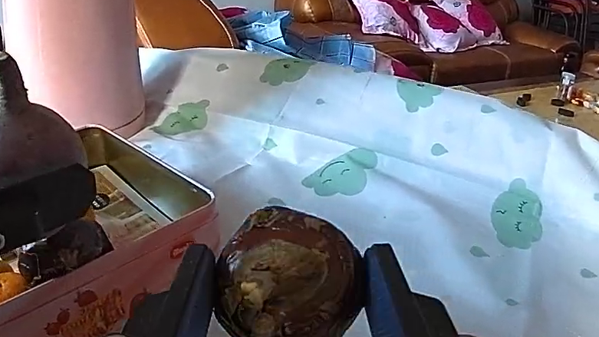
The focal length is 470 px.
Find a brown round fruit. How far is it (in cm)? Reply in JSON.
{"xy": [290, 283], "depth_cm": 10.5}
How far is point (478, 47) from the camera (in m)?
2.673
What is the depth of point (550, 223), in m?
0.318
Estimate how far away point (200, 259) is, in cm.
10.8
